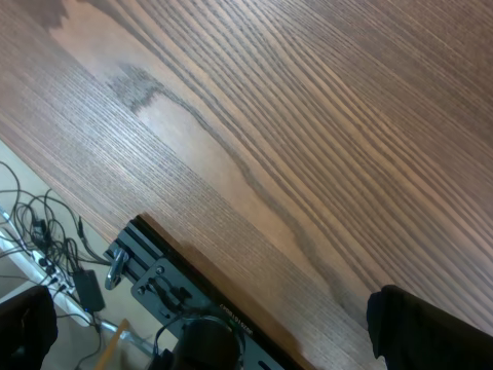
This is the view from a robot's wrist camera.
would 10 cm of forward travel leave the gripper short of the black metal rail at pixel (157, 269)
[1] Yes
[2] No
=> 1
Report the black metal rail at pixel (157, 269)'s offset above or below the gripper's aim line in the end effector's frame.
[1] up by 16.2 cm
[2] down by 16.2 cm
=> 2
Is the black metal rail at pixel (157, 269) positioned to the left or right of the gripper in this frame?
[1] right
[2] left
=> 2
